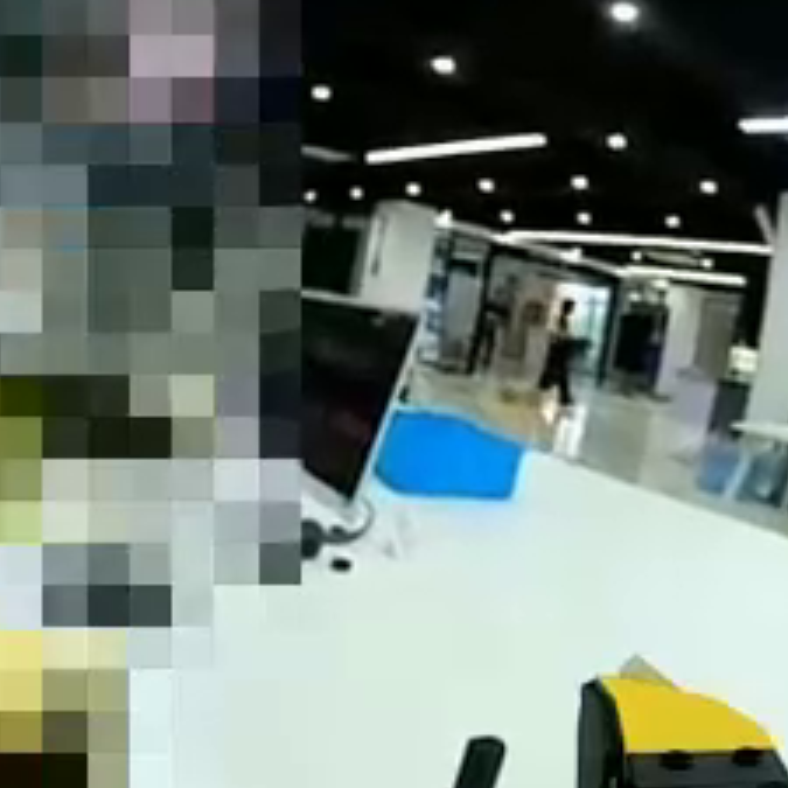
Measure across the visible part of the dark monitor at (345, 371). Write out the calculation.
Physical span ≈ 23.0 cm
Edge pixels: (319, 486), (362, 302)
Span in pixels = √((362 − 319)² + (486 − 302)²) = 189 px
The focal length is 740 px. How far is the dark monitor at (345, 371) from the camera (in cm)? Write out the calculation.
Distance = focal length × physical span ÷ span in pixels = 740 × 23.0 ÷ 189 = 90.1 cm
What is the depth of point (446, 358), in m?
5.333
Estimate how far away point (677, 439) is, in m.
5.205
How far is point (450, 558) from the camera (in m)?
0.794
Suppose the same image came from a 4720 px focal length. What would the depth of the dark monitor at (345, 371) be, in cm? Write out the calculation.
Distance = focal length × physical span ÷ span in pixels = 4720 × 23.0 ÷ 189 = 574.4 cm
